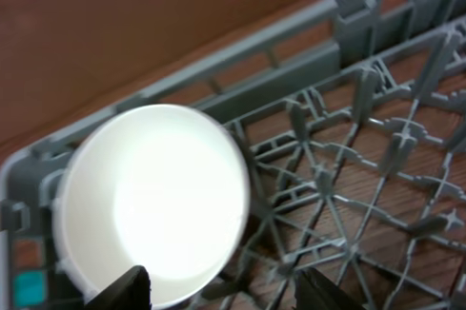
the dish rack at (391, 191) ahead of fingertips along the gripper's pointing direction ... 6.1 inches
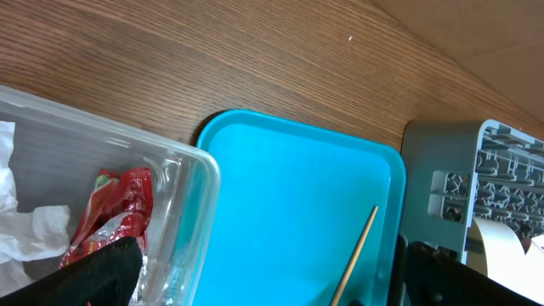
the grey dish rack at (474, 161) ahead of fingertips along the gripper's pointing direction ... 8.8 inches
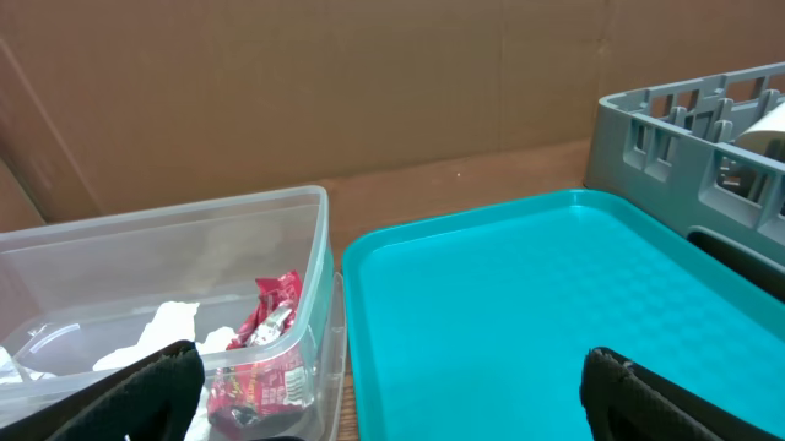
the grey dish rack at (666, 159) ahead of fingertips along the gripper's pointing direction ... 11.1 inches
